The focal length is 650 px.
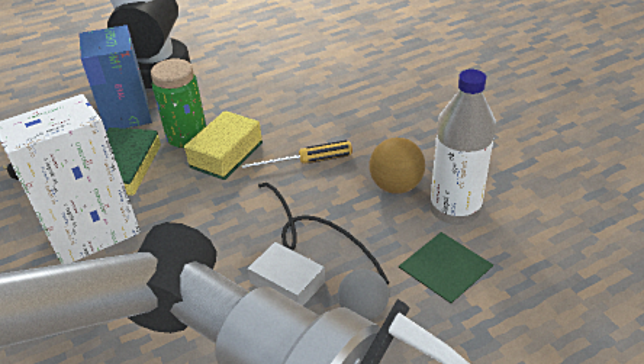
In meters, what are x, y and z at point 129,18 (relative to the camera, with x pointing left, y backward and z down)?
(0.290, -1.029, -0.246)

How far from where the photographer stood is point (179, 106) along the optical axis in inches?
36.30

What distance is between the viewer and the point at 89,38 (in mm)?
976

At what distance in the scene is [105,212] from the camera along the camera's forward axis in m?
0.797

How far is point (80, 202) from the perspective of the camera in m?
0.770

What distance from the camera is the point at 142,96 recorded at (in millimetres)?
994

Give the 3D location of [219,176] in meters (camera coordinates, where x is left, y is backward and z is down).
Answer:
(0.140, -0.914, -0.007)

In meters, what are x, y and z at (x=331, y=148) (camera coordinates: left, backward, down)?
(-0.014, -0.925, -0.046)

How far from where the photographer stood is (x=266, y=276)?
74.2cm

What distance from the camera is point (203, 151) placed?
35.51 inches

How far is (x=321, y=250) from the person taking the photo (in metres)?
0.805

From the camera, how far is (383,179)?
839mm
